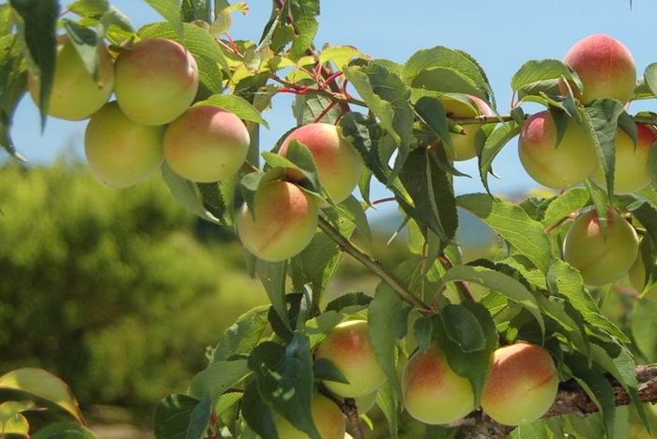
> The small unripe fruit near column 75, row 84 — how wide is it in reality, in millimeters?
36
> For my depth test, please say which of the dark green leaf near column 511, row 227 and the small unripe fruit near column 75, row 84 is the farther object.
dark green leaf
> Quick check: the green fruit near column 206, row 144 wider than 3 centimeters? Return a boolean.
True
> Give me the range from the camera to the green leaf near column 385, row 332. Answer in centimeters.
58.0
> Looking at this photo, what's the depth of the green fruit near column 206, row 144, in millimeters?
508
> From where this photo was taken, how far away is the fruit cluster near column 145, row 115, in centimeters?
50.2
